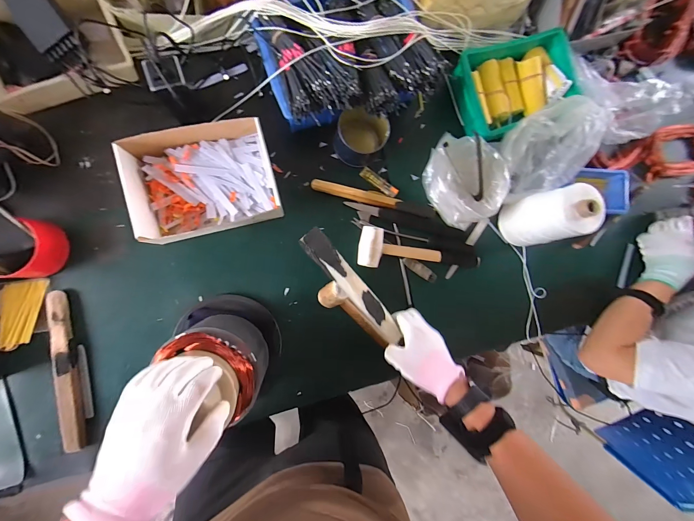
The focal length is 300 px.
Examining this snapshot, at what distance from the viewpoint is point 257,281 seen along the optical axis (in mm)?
605

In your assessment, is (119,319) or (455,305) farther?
(455,305)

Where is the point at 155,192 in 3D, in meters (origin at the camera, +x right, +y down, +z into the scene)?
(-0.361, -0.129, 0.556)

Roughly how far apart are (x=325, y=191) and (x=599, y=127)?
20.72 inches

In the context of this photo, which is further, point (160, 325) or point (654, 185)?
point (654, 185)

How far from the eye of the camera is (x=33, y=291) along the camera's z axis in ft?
1.734

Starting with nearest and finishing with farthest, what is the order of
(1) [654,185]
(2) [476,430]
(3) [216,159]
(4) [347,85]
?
(2) [476,430], (4) [347,85], (3) [216,159], (1) [654,185]

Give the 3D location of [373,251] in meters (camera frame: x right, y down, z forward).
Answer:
(0.052, -0.018, 0.584)

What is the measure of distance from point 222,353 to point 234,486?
31.0 cm

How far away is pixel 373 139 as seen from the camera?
624 mm

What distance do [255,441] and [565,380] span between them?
1037 millimetres

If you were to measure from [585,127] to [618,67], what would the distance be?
1.059ft

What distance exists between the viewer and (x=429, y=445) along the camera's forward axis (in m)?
1.446

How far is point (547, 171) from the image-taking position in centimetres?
60.2

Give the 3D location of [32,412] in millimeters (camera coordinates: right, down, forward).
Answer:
(-576, 279, 540)

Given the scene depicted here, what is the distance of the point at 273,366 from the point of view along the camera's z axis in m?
0.582

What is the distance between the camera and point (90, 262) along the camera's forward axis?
0.554m

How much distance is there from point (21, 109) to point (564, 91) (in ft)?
3.388

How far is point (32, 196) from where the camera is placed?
1.903ft

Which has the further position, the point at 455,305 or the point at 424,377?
the point at 455,305

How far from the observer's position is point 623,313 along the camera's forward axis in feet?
1.990

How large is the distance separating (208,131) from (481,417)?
63.4cm

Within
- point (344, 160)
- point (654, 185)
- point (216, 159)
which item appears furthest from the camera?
point (654, 185)
